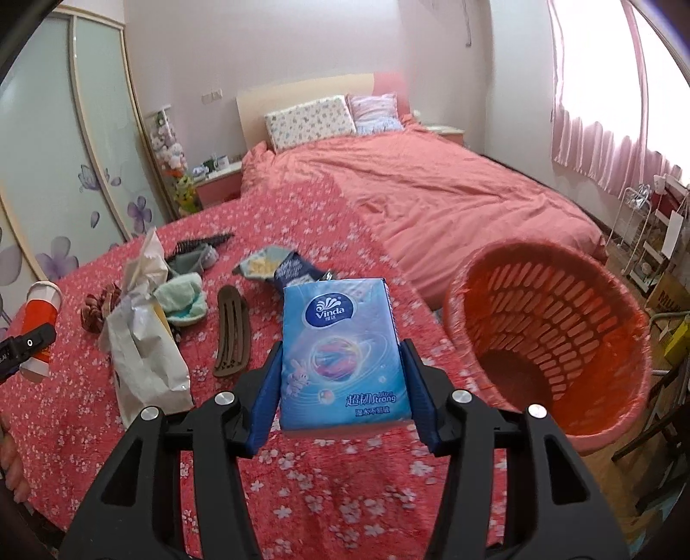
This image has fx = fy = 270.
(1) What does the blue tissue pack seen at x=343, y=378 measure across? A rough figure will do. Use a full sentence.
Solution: Width-wise, the blue tissue pack seen at x=343, y=378 comes in at 5 cm.
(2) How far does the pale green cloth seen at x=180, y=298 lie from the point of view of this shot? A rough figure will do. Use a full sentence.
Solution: The pale green cloth seen at x=180, y=298 has a depth from the camera of 24 cm.
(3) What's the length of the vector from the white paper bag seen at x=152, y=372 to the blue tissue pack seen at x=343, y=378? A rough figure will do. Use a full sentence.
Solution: distance from the white paper bag seen at x=152, y=372 to the blue tissue pack seen at x=343, y=378 is roughly 16 cm
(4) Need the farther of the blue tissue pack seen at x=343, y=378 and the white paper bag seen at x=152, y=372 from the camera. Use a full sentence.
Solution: Of the blue tissue pack seen at x=343, y=378 and the white paper bag seen at x=152, y=372, the more remote from the camera is the white paper bag.
